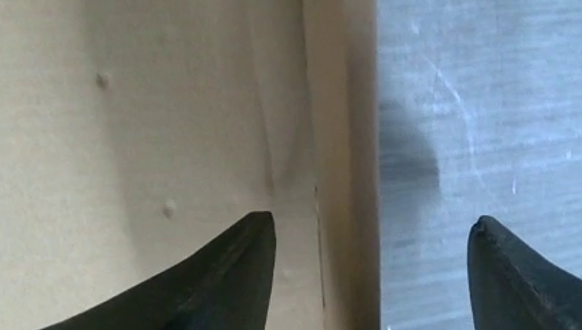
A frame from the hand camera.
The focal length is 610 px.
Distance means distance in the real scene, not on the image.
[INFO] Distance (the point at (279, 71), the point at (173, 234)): 5.1 centimetres.
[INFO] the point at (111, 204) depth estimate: 16.1 centimetres.
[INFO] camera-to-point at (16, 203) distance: 15.9 centimetres.
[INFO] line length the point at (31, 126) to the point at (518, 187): 12.5 centimetres.
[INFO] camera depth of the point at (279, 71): 15.1 centimetres.
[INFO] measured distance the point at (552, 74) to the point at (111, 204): 11.9 centimetres.
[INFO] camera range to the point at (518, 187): 16.5 centimetres.
